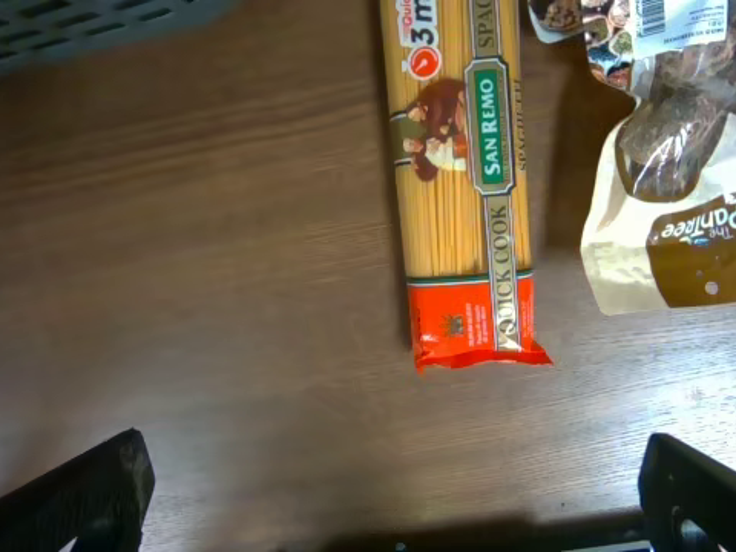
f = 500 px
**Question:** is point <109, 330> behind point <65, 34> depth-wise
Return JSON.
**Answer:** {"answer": true}

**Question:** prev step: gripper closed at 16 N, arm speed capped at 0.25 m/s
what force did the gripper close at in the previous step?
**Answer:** It closed at 16 N.

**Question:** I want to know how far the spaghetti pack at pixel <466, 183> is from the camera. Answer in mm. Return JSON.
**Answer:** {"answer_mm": 301}

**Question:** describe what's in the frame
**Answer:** A San Remo pasta packet and a partly visible brown and cream pouch lie on a wooden surface, with a grey slotted item at the top left and black gripper fingers at the bottom corners.

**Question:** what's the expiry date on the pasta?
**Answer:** can't tell from this photo

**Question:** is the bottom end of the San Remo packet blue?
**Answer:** No, the bottom end of that packet is red.

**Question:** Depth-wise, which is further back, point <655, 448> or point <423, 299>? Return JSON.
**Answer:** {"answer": "point <423, 299>"}

